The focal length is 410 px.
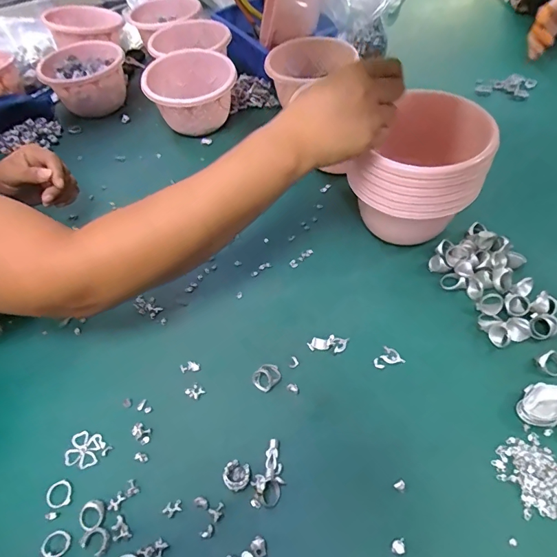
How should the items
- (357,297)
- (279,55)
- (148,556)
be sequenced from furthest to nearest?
(279,55)
(357,297)
(148,556)

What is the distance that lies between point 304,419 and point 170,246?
0.691 feet

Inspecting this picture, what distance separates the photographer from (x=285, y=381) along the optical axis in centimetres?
42.4

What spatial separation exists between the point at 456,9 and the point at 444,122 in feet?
1.940

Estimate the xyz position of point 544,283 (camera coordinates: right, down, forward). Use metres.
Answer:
(0.306, 0.006, 0.467)

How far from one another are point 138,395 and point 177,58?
1.721 ft

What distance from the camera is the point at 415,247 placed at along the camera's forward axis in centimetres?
51.4

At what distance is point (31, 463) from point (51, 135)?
0.554 m

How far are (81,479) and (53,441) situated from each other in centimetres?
4.9

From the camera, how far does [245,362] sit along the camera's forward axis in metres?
0.445

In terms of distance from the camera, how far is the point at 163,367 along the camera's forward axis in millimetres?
441

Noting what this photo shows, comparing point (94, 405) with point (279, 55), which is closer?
point (94, 405)

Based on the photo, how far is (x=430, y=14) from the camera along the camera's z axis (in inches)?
33.79

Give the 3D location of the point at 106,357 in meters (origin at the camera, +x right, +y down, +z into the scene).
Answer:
(-0.191, 0.088, 0.451)

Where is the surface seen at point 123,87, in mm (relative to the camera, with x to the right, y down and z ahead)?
(-277, -341, 728)

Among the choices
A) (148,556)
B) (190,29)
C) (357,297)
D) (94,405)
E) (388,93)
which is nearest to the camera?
(148,556)

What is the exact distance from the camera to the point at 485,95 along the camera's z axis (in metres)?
0.695

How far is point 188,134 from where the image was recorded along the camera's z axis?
2.235 ft

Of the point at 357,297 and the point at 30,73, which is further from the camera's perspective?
the point at 30,73

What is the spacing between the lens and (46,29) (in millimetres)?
781

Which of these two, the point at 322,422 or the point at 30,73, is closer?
the point at 322,422

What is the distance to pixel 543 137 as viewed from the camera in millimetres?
611
